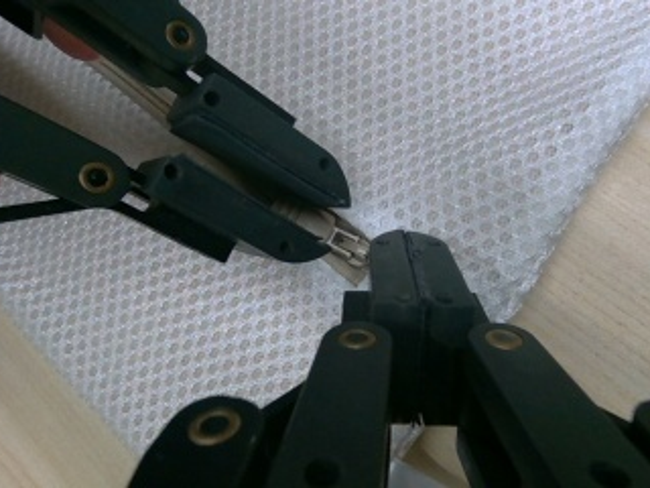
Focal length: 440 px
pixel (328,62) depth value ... 0.126 m
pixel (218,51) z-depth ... 0.137 m
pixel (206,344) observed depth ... 0.123 m
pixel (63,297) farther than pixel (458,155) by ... 0.027 m
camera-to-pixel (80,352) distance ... 0.134 m
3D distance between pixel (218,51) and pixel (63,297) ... 0.087 m
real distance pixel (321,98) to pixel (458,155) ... 0.042 m
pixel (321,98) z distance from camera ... 0.126 m
